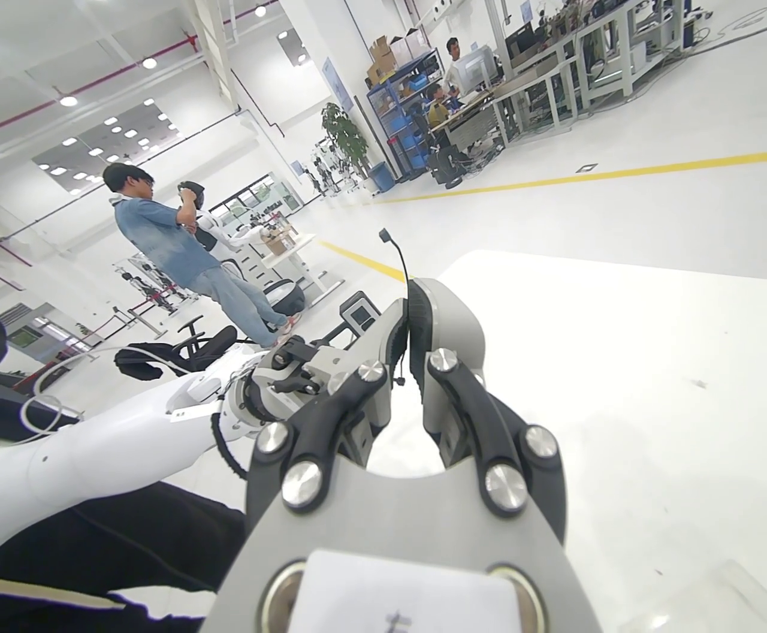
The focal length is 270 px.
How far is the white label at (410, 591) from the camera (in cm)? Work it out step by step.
Actual size ~ 3.6 cm
Endpoints: (299, 591), (514, 591)
Size in the image = 514 - 299 = 215 px
Distance = focal length * actual size / size in the image = 270 * 3.6 / 215 = 4.5 cm
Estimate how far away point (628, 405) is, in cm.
30.1
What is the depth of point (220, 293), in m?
2.080
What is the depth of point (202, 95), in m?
5.264
